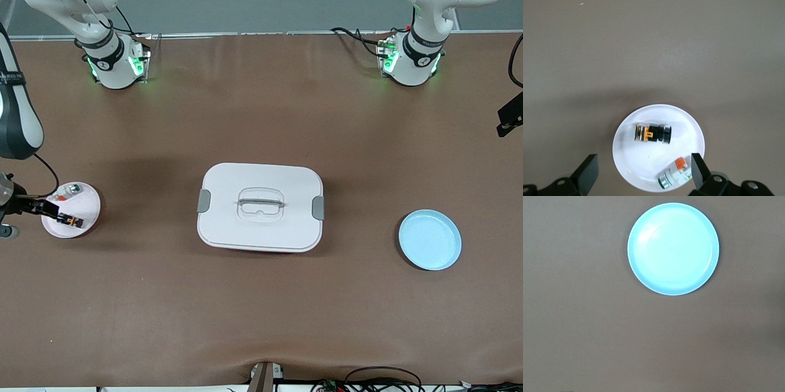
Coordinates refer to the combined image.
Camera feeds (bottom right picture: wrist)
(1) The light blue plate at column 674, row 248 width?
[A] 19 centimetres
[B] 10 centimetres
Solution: A
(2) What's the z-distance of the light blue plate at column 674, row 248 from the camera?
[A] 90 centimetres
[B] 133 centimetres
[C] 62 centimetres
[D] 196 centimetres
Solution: C
